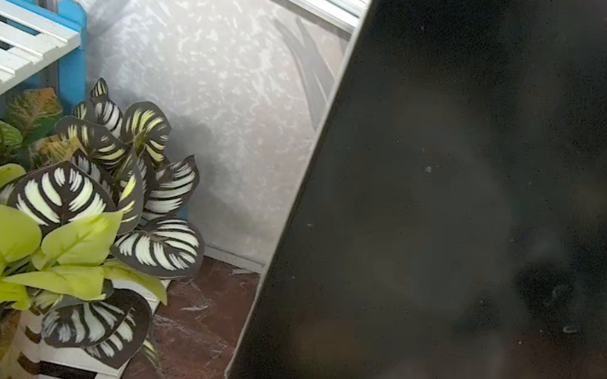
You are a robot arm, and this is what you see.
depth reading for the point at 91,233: 12.0 inches.
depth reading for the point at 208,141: 22.8 inches.
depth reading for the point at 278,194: 23.8 inches.
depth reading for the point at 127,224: 12.2 inches.
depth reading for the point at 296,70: 19.7 inches.
